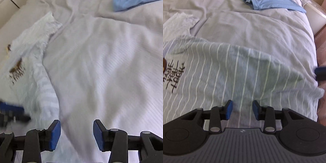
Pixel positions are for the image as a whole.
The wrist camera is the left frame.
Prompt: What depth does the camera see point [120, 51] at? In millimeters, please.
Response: The camera is 240 millimeters from point [120, 51].

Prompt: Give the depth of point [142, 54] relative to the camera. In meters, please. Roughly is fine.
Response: Point [142, 54] sits about 0.22 meters away.

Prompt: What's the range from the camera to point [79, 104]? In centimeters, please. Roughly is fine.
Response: The depth is 22 centimeters.

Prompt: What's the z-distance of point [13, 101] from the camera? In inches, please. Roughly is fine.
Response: Approximately 13 inches.

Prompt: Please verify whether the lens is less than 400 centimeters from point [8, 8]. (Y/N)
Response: Y

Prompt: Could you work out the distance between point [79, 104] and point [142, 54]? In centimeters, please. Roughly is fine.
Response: 13 centimeters or so.

